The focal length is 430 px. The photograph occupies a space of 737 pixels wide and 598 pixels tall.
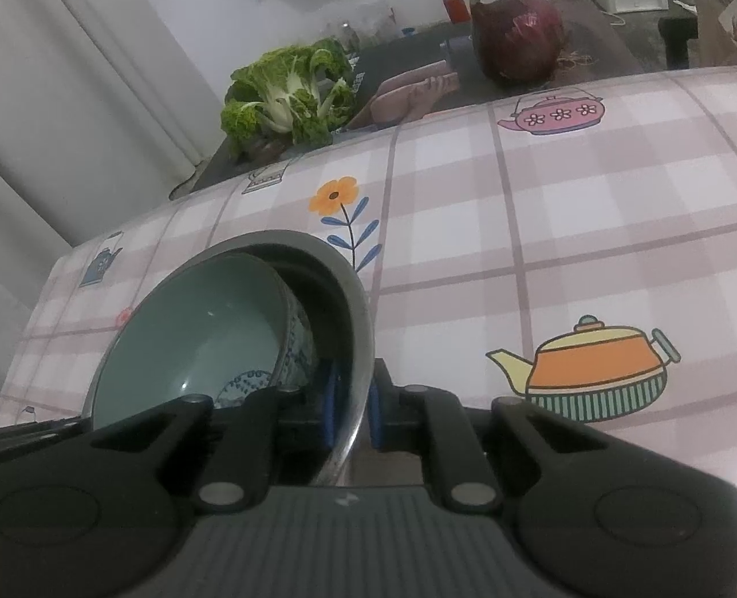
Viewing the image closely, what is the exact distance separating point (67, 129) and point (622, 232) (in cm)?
155.2

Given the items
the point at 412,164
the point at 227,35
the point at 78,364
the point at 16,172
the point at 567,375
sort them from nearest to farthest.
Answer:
1. the point at 567,375
2. the point at 412,164
3. the point at 78,364
4. the point at 16,172
5. the point at 227,35

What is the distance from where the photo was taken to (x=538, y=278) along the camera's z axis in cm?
18.6

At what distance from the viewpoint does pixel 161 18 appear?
1.134 m

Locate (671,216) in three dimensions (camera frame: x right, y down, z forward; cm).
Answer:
(15.0, -3.8, 17.0)

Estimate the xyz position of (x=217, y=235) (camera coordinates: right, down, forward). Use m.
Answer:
(-0.118, -0.049, 0.318)

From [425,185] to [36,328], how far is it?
464mm

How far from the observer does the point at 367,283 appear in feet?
0.748

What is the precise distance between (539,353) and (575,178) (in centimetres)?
10.6

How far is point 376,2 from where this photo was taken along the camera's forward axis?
1.495 m

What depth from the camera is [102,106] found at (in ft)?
4.014

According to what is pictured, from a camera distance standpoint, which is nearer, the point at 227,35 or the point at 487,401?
the point at 487,401

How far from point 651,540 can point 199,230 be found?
35.6 cm

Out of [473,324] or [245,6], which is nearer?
[473,324]

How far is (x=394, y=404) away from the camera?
0.335 ft

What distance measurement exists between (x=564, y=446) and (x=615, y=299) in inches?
4.61

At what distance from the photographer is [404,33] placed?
57.08 inches

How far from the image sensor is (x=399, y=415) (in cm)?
9.7

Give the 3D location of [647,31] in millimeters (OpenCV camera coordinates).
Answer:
(956, -869, 994)

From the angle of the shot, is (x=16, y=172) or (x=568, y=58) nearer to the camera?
(x=568, y=58)

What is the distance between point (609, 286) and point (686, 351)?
0.153 feet

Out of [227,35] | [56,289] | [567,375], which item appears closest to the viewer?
[567,375]

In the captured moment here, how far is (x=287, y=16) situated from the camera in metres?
1.606
